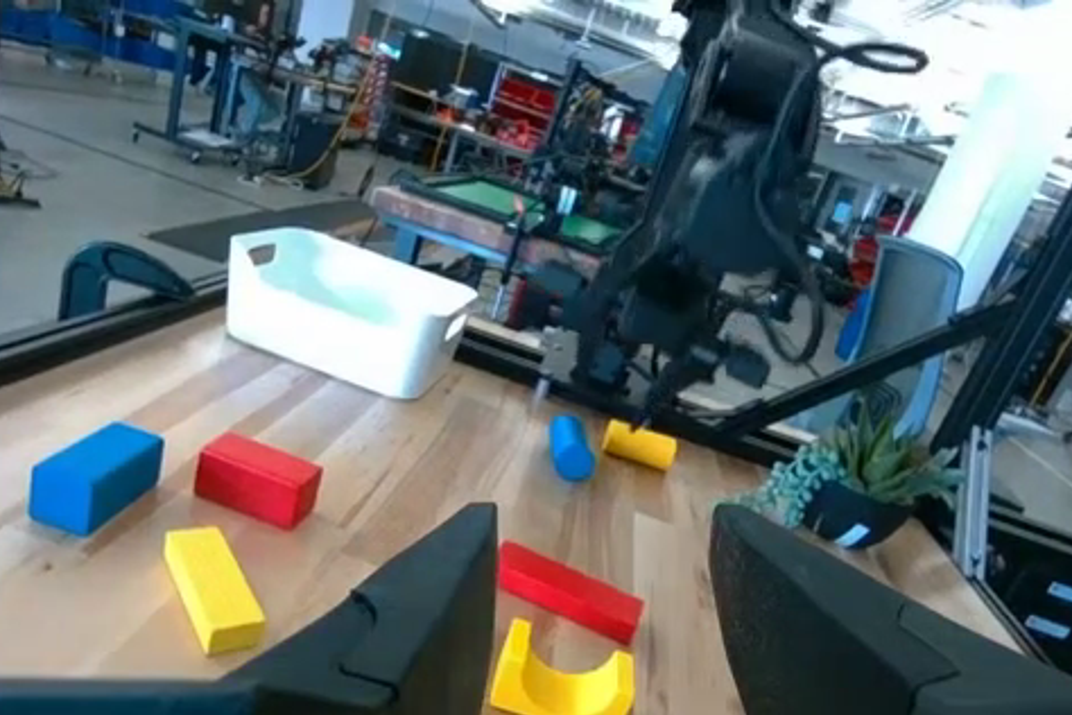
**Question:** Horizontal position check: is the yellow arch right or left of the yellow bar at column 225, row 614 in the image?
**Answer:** right

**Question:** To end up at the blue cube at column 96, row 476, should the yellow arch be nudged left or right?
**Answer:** left

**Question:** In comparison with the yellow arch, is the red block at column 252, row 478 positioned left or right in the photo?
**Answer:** left

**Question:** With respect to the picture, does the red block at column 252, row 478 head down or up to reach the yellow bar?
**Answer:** down

